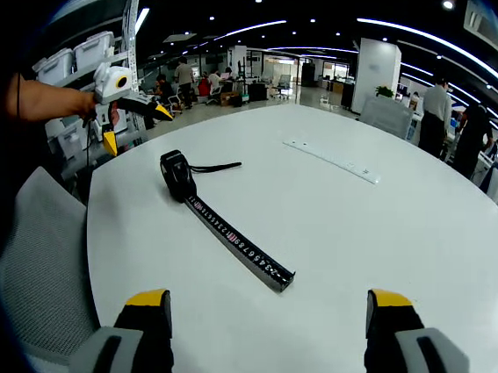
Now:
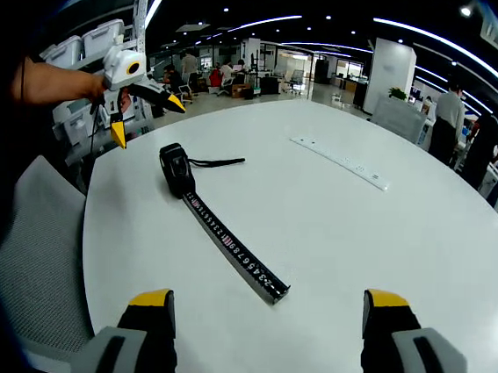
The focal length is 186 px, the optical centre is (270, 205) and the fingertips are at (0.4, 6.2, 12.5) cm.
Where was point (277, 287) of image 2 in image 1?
[283, 275]
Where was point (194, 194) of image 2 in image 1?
[196, 197]
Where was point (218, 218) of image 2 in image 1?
[221, 218]
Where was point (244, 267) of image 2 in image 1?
[250, 259]
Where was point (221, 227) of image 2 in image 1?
[225, 225]
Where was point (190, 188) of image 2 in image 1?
[191, 192]
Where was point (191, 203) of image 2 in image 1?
[193, 205]
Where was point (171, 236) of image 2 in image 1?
[176, 237]
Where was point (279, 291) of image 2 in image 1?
[285, 279]
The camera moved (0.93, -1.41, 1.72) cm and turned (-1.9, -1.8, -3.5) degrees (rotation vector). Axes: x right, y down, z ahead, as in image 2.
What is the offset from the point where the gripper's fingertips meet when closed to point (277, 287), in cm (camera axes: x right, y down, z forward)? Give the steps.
Match in image 1: (283, 275)
Lens distortion: too large to triangulate
Estimated depth ~ 19.1 cm
Right of the camera ~ 0.8 cm
Down from the camera ~ 9.1 cm
Offset = (right, down, depth) - fingertips = (0.8, 9.1, 19.1) - (0.4, 6.2, 12.5) = (0.4, 2.9, 6.6) cm
If I closed now, would that point be between the fingertips? no
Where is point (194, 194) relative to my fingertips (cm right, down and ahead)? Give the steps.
Match in image 1: (196, 197)
Lens distortion: small
Corrected for the turn = (196, 197) rotated by (1.9, 1.8, 3.5) degrees = (203, 187)
Shift in x = 203 - 194 = 9 px, too small to triangulate
Estimated depth ~ 30.6 cm
Right of the camera ~ -13.2 cm
Down from the camera ~ -1.9 cm
Offset = (right, down, depth) - fingertips = (-13.2, -1.9, 30.6) - (0.4, 6.2, 12.5) = (-13.6, -8.1, 18.1) cm
If I closed now, would that point be between the fingertips? no
